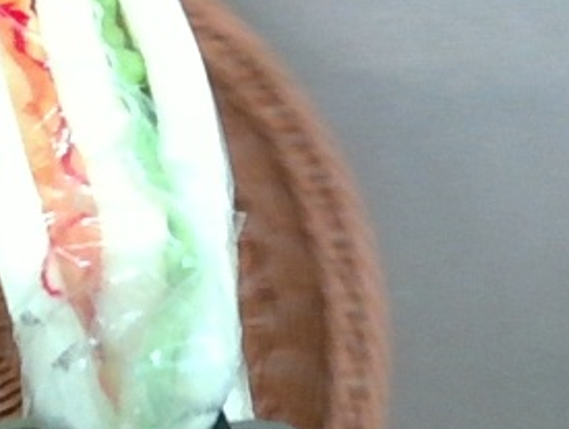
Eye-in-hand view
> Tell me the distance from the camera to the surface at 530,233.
~31.6cm
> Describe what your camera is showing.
A sandwich in clear plastic wrap, with green and orange-red fillings between white layers, rests in a reddish-brown basket on a plain grey surface.
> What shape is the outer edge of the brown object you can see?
Curved, like an oval
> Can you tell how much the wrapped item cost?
No, I can't tell its price from the photo.
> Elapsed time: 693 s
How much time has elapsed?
693 seconds
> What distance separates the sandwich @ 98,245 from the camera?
~12.6cm
